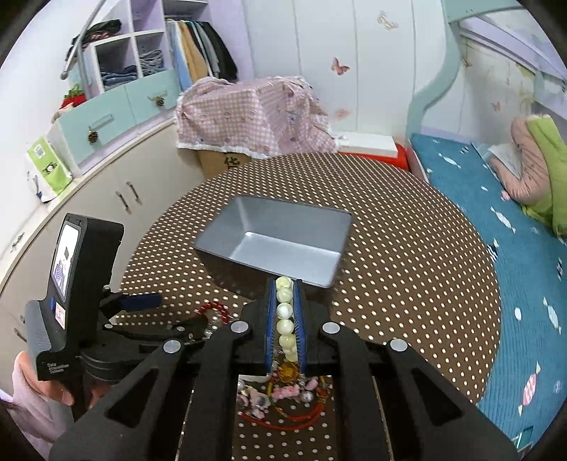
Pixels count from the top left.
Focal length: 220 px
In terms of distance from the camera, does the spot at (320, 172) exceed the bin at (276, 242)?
yep
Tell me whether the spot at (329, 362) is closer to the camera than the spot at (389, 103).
yep
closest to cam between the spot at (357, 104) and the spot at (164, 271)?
the spot at (164, 271)
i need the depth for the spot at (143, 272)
approx. 27.7 cm
